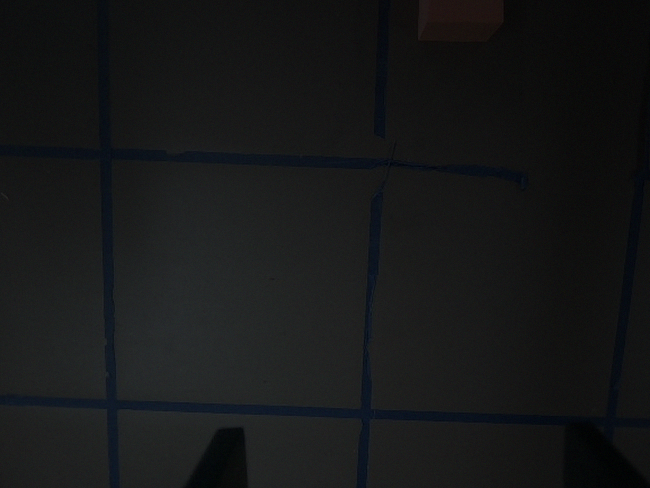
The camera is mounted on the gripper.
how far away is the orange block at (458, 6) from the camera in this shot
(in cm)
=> 39.4
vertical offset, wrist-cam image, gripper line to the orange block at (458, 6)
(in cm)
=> up 21.5
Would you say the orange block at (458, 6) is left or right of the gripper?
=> right
